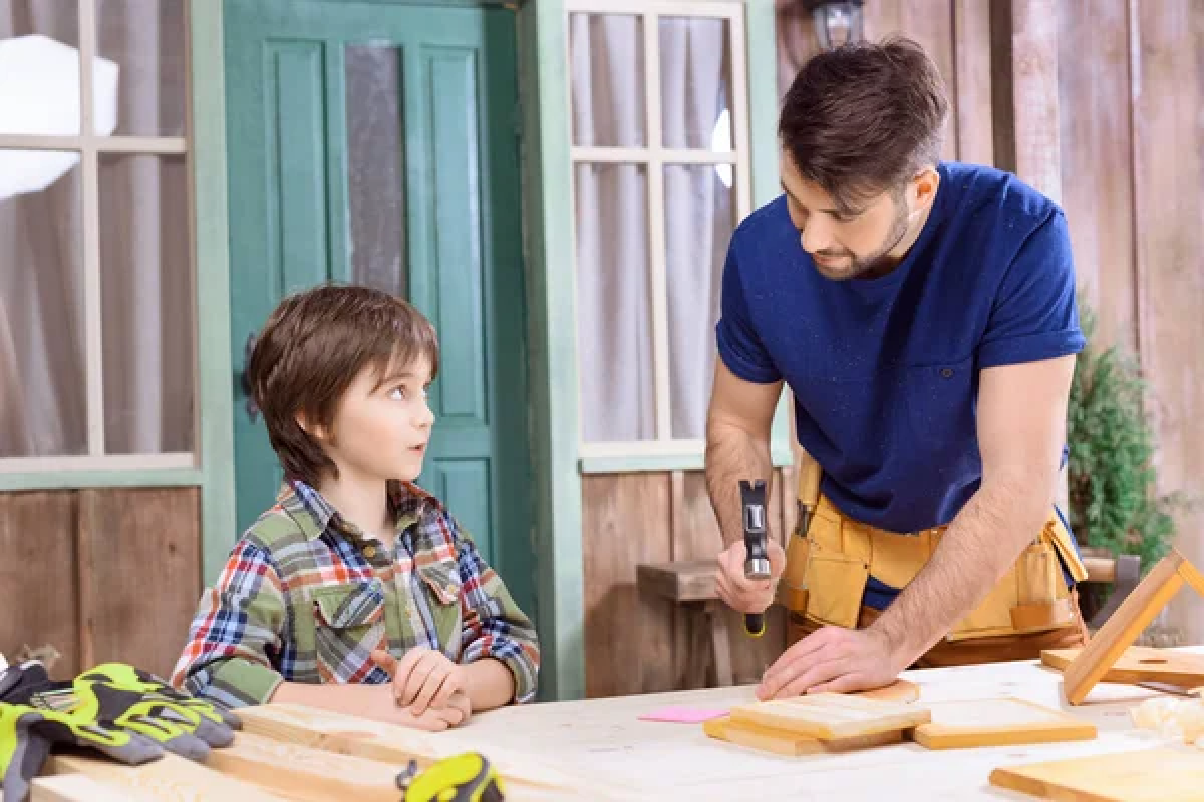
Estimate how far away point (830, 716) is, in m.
1.556
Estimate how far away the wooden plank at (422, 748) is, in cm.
145.4
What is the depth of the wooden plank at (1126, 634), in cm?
177.6
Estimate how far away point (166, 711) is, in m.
1.490
